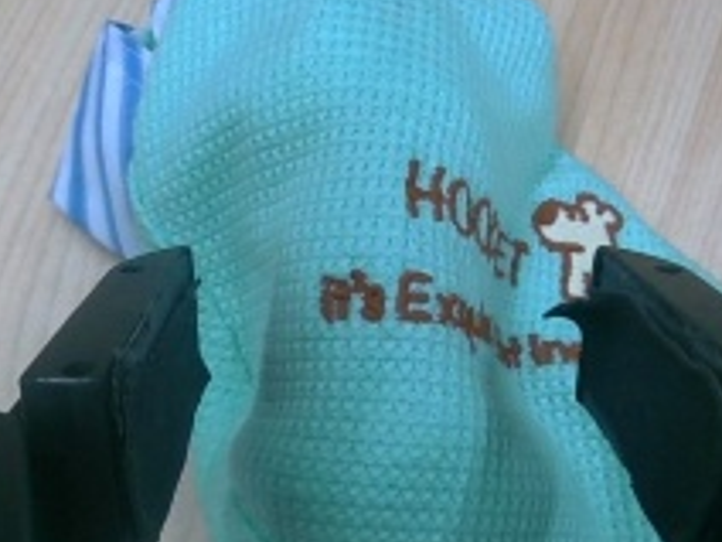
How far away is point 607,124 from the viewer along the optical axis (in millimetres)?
170

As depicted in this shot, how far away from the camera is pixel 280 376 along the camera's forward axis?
111 millimetres

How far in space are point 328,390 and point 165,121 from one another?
2.43 inches

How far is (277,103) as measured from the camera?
122mm

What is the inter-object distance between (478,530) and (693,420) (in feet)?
0.123

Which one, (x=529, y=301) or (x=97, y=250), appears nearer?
(x=529, y=301)

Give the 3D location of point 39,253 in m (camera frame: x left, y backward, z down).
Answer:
(0.073, -0.165, -0.004)

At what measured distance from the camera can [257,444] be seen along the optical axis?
4.34 inches

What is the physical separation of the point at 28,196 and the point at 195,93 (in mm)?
61

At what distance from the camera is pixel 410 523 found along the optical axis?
0.102 metres

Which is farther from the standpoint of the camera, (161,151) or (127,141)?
(127,141)

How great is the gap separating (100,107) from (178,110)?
0.117ft

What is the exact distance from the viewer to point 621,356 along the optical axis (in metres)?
0.097

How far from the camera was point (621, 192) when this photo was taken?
165mm

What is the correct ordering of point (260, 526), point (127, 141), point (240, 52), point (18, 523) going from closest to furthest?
point (18, 523)
point (260, 526)
point (240, 52)
point (127, 141)

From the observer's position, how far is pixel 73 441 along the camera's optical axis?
0.237ft

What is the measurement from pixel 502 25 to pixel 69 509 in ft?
0.370

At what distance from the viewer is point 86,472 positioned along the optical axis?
0.073m

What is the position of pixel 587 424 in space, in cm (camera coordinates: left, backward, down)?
(-4.0, -12.9, 2.7)

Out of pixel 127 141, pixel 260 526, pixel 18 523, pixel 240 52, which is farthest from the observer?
pixel 127 141

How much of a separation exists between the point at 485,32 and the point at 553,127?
0.095ft

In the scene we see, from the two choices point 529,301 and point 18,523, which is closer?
point 18,523

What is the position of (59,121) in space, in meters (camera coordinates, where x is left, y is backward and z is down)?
(0.072, -0.176, -0.035)
